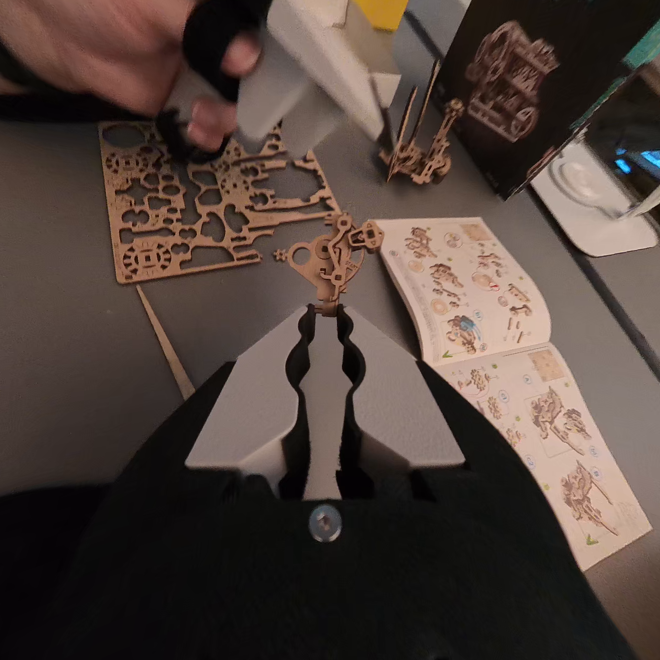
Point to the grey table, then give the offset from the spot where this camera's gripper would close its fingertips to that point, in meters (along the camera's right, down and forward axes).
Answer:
(71, 357), offset (-0.154, 0.030, 0.014)

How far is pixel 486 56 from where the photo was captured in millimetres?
304

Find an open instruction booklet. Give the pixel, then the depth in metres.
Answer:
[482,357], 0.235 metres

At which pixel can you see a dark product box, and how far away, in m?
(518, 89), 0.284 m

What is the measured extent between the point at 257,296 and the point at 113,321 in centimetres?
9.3

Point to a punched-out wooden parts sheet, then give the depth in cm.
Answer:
(200,210), 22.4 cm

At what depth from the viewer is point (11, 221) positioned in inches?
7.50

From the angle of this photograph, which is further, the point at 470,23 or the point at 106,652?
the point at 470,23

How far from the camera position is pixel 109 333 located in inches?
6.99

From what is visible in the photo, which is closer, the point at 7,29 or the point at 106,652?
the point at 106,652

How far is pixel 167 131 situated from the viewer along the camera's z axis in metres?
0.19

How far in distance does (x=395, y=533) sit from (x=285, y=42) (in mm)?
175

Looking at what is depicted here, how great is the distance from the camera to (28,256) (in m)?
0.18

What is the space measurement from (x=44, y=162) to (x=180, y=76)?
0.14 meters

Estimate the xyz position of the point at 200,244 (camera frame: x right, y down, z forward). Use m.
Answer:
(-0.099, -0.066, 0.213)

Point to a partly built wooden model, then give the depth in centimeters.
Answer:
[418,157], 29.8 centimeters

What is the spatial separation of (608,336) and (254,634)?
15.16 inches

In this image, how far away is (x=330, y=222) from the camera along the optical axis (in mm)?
169

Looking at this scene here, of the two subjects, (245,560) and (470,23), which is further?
(470,23)

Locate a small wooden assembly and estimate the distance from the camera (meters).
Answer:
(330,257), 0.150 meters

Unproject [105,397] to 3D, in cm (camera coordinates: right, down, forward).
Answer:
(-13.3, 4.0, 16.3)

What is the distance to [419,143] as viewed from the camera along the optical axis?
33.9 cm

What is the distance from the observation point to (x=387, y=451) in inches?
2.61
